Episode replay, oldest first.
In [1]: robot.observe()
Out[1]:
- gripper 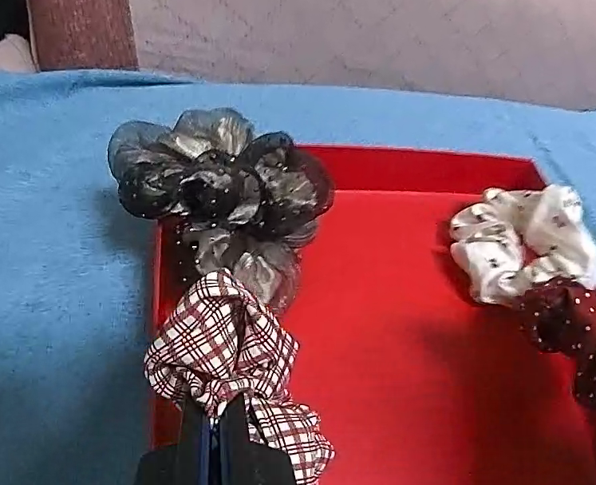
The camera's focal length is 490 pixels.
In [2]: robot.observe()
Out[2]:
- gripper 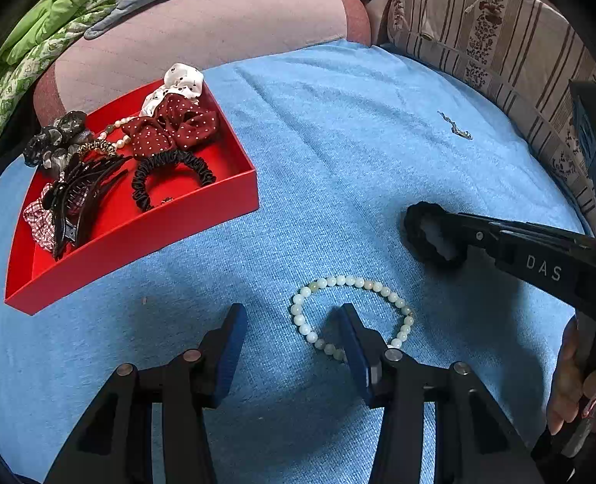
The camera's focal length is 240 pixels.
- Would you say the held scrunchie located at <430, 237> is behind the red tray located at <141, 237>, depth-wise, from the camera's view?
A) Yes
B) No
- A
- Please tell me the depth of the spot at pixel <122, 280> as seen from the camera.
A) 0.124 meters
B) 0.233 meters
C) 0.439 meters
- A
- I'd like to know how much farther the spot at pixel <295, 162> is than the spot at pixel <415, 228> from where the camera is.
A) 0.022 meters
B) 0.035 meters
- B
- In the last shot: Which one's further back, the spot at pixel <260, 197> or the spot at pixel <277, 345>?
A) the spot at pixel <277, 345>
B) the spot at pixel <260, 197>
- B
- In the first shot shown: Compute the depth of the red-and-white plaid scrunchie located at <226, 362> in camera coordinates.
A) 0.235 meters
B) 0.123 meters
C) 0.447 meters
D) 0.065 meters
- B
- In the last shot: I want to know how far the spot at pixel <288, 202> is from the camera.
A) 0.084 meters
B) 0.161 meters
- B
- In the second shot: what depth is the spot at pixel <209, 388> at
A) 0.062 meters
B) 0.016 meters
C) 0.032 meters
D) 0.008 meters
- A
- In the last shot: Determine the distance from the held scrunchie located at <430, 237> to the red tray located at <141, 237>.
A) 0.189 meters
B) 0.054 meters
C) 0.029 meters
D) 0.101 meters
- A
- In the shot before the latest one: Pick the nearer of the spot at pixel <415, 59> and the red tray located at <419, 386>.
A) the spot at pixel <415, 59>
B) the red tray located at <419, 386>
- B
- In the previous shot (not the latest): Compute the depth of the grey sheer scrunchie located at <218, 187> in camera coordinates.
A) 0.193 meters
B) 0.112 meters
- A
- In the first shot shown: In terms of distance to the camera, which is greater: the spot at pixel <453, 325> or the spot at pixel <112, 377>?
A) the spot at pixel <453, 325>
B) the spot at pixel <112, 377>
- A
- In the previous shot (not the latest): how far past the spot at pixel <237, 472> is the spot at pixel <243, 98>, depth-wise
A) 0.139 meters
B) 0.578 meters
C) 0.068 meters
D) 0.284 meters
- D
